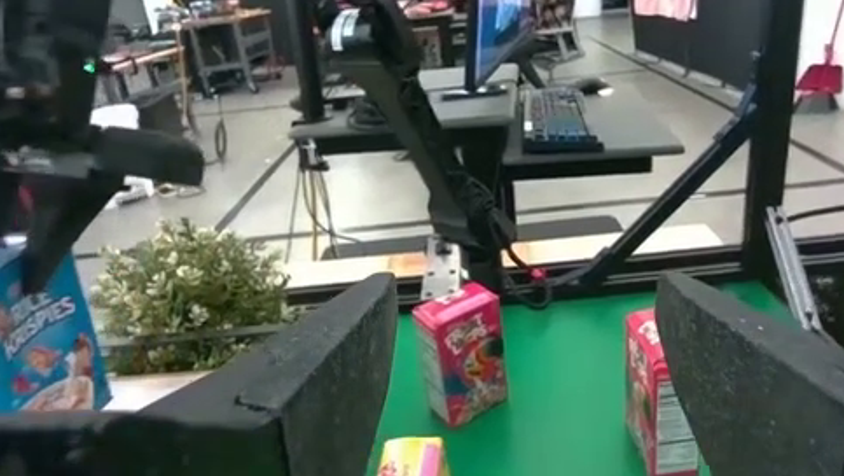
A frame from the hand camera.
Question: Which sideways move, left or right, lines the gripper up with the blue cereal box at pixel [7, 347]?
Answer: Left

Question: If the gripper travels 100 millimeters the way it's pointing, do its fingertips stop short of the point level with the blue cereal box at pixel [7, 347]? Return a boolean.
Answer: True

